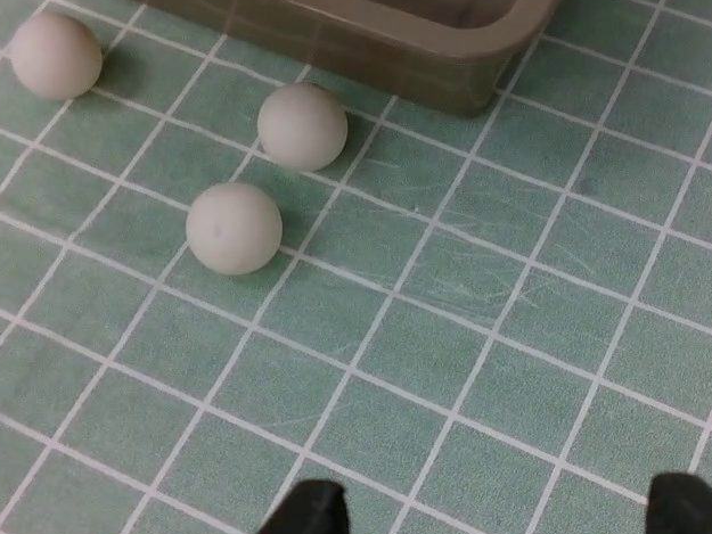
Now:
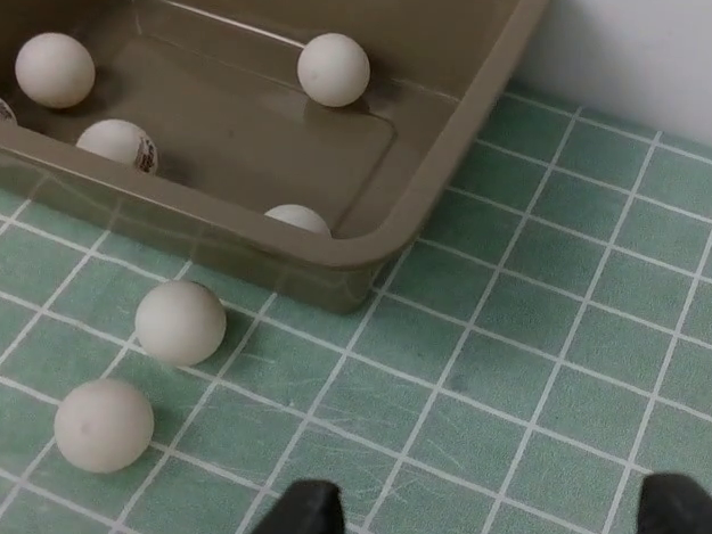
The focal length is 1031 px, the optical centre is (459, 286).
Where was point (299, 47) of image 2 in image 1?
out of view
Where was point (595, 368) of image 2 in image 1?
out of view
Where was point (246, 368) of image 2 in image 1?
[369, 173]
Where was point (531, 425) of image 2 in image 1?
[665, 229]
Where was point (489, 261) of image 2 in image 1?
[619, 58]
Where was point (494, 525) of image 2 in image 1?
[627, 329]
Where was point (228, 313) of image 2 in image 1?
[349, 118]
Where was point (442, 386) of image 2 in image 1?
[570, 190]
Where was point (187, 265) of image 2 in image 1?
[306, 69]
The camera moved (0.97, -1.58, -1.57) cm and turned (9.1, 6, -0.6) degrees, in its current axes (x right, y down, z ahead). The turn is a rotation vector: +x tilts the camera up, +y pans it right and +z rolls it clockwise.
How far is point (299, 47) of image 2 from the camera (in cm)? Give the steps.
In image 1: out of view, so can't triangulate
Estimated depth ≈ 61.9 cm
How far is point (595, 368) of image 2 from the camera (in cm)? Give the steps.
In image 1: out of view, so can't triangulate
Estimated depth ≈ 50.1 cm
